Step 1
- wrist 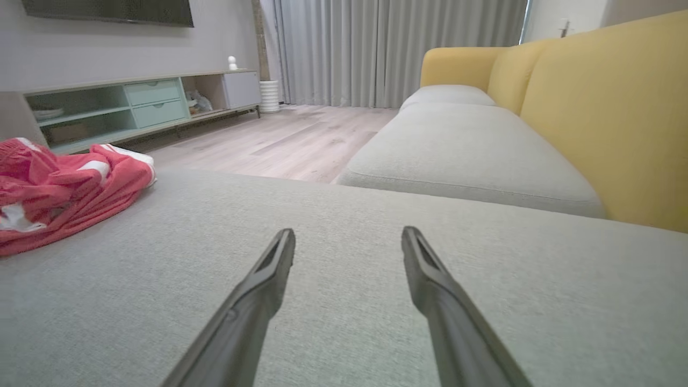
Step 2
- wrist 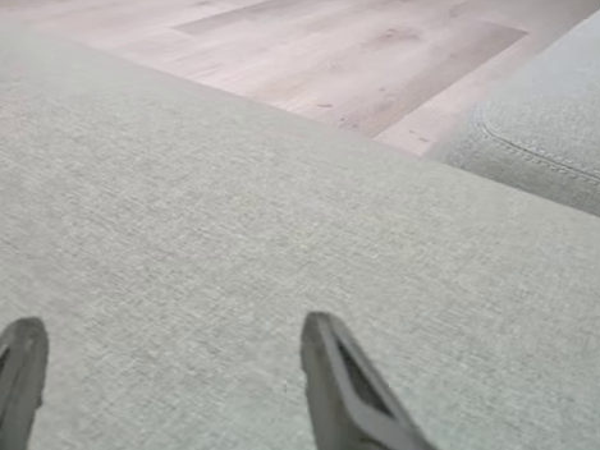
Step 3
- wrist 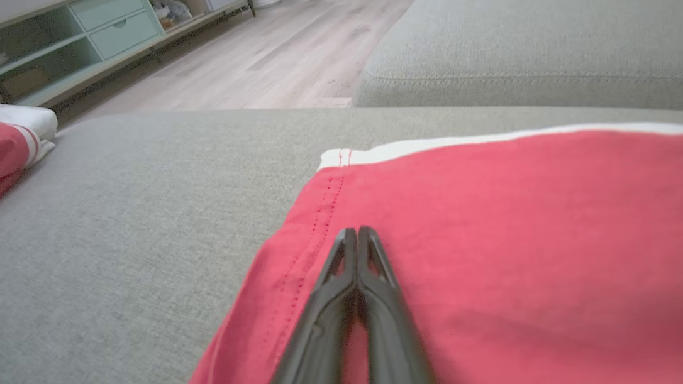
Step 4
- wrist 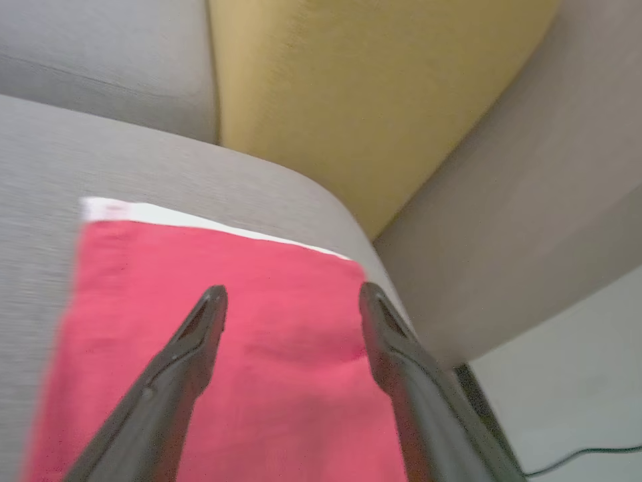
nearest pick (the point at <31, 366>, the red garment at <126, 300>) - The point at <31, 366>.
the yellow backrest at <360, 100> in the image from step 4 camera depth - 40 cm.
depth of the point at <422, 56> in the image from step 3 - 41 cm.
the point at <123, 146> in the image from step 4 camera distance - 24 cm.
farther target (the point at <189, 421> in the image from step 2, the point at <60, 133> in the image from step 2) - The point at <60, 133> in the image from step 2.
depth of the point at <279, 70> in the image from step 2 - 158 cm.
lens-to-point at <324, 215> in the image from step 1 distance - 34 cm.
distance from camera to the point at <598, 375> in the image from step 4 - 54 cm.
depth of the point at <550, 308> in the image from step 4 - 57 cm.
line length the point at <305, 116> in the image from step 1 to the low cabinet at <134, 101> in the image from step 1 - 166 cm.
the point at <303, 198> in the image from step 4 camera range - 32 cm.
